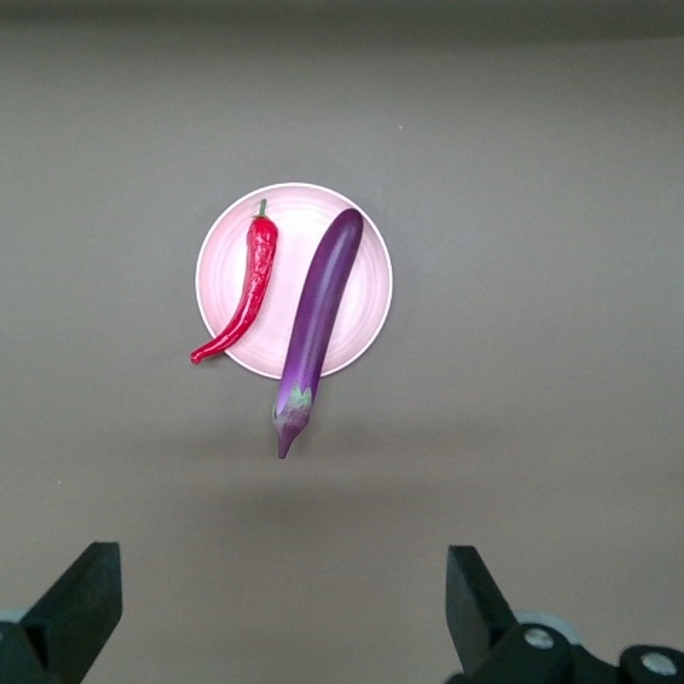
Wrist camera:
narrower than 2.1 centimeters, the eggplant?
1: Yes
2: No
2
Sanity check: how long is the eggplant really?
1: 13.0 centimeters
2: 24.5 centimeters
2
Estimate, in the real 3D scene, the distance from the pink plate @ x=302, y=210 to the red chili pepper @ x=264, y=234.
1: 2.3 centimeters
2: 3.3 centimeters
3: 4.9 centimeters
3
